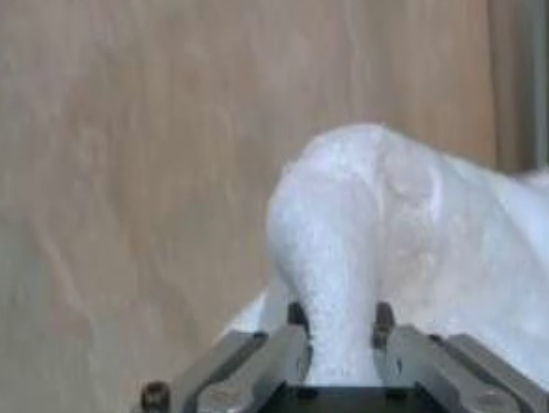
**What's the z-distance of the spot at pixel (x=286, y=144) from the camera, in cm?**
37.6 cm

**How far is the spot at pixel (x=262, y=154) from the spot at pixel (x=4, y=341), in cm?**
15.4 cm

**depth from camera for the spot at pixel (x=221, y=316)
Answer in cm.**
37.7 cm

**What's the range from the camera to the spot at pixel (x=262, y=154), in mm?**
365 mm

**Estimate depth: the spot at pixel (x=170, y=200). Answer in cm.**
33.1 cm

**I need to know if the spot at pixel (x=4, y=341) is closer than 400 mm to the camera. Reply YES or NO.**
YES

